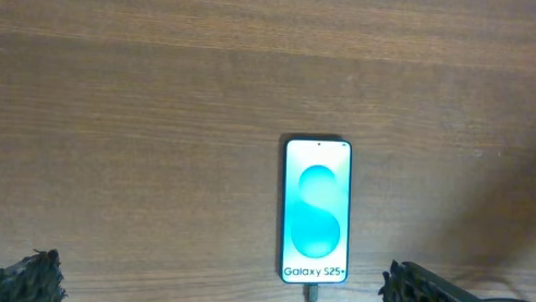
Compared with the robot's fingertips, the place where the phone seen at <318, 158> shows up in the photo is higher.
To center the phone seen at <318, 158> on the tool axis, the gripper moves 9.6 cm right and 10.5 cm down.
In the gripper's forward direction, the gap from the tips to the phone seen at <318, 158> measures 27.7 cm.
